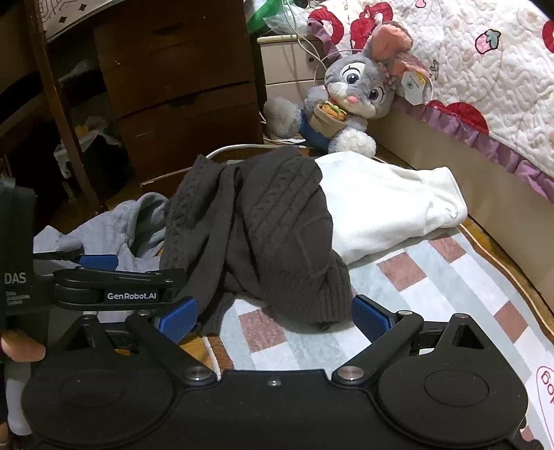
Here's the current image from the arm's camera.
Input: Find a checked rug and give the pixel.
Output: (432, 277)
